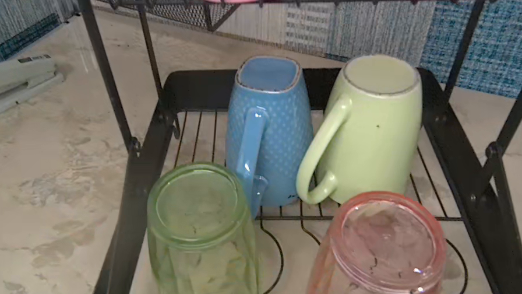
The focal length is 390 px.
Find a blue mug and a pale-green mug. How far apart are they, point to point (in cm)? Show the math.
Blue mug: at (270, 111), depth ≈ 29.9 cm
Pale-green mug: at (359, 154), depth ≈ 31.4 cm
Difference across the image ≈ 7.9 cm
Depth difference = 31.4 - 29.9 = 1.5 cm
Total distance = √(difference across the image² + depth difference²) = √(7.9² + 1.5²) = 8.0 cm
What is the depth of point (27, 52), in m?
0.634
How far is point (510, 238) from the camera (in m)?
0.274
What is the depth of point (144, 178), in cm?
34.6
